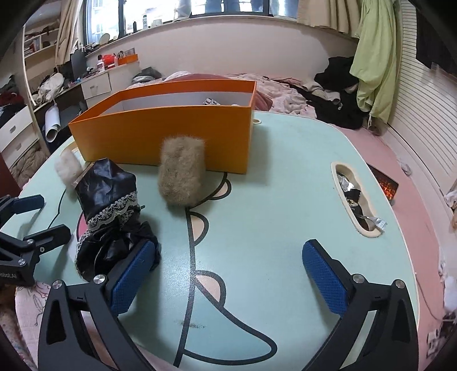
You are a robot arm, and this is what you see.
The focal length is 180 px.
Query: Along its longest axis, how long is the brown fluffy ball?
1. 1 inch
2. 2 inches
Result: 2. 2 inches
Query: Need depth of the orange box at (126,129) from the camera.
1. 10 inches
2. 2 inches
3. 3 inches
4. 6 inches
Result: 4. 6 inches
